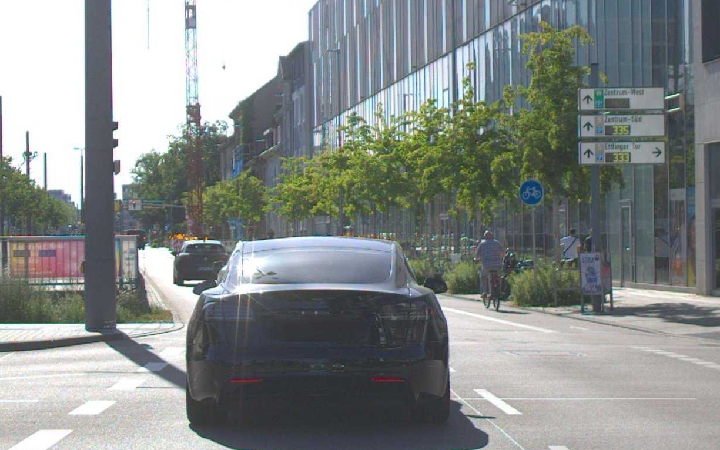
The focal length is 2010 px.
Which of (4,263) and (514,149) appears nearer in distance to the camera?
(4,263)

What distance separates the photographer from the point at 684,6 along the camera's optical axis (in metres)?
51.3

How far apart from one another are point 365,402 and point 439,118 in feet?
177

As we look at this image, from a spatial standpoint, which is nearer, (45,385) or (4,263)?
(45,385)

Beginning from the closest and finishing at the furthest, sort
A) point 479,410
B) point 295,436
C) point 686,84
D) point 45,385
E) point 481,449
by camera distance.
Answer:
point 481,449 < point 295,436 < point 479,410 < point 45,385 < point 686,84

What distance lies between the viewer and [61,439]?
14289 mm

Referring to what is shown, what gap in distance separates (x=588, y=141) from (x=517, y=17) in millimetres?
27159

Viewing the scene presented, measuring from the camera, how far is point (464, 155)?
57.6 m

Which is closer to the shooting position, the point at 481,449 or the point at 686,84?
the point at 481,449

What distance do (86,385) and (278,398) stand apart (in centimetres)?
599

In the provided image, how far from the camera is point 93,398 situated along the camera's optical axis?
18213mm

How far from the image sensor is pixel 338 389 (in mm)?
13931

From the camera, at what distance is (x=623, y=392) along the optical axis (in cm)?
1916

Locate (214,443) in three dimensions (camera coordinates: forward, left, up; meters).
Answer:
(13.97, 1.01, -1.51)

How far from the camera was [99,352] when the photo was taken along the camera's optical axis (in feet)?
82.3

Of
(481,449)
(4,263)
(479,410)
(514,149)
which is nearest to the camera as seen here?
(481,449)

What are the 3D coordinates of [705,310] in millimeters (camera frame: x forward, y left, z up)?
(40591, -6937, -1701)

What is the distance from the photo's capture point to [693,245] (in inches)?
1993

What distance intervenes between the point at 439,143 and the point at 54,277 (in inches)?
1217

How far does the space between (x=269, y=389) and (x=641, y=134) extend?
29205mm

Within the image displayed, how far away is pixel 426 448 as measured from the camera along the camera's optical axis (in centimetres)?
1360

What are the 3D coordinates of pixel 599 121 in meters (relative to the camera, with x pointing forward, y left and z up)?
(42.25, -5.00, 2.14)

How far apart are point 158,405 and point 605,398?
13.6ft
